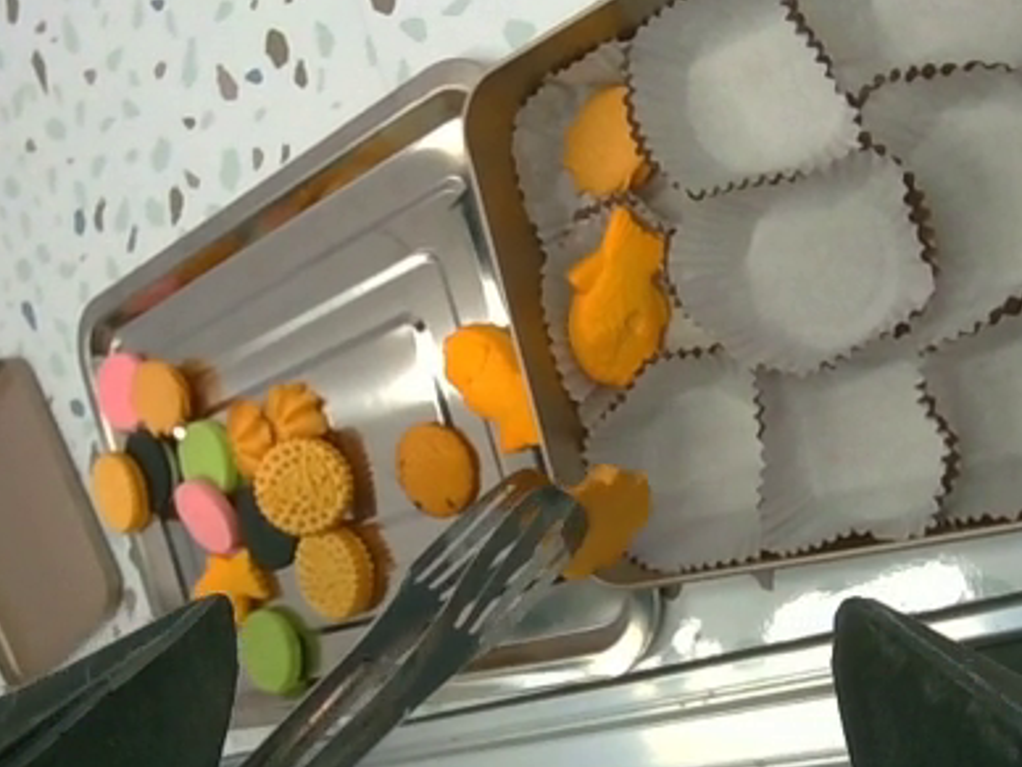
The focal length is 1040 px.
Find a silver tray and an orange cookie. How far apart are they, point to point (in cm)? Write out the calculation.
Silver tray: at (330, 280), depth ≈ 49.1 cm
Orange cookie: at (301, 483), depth ≈ 49.7 cm
Gap across the image ≈ 9.7 cm
Depth gap = 49.7 - 49.1 = 0.6 cm
Distance = sqrt(gap across the image^2 + depth gap^2) = sqrt(9.7^2 + 0.6^2) = 9.7 cm
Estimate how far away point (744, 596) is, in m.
0.391
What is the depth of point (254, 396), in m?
0.540
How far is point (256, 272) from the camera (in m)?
0.520
